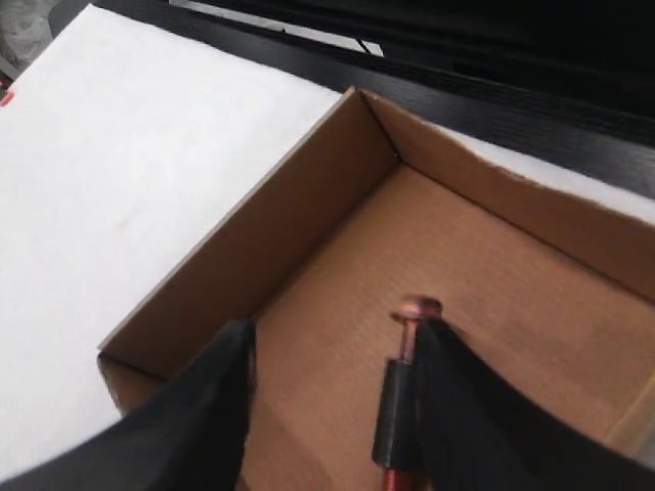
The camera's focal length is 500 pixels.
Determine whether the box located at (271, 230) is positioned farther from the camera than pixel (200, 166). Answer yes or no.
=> No
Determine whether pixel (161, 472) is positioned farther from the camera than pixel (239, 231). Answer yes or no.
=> No
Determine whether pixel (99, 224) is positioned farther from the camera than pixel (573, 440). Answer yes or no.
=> Yes
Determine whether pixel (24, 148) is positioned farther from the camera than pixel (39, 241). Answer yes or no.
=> Yes
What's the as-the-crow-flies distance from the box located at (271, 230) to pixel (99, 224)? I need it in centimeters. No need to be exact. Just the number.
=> 17
